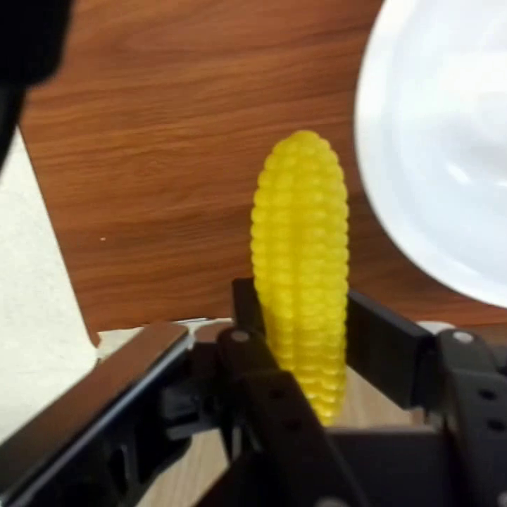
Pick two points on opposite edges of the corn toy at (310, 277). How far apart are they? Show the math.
Actual span ≈ 2.8 cm
Opposite edges: (253, 276), (348, 279)
Span in the image = sqrt((348 - 253)^2 + (279 - 276)^2) = 95 px
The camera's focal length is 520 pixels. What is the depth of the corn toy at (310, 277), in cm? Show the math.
Distance = focal length * actual span / span in the image = 520 * 2.8 / 95 = 15.3 cm
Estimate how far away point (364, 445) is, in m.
0.09
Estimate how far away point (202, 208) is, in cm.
34.3
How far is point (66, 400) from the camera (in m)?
0.10
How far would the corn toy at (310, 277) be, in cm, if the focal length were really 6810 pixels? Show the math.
Distance = focal length * actual span / span in the image = 6810 * 2.8 / 95 = 200.7 cm
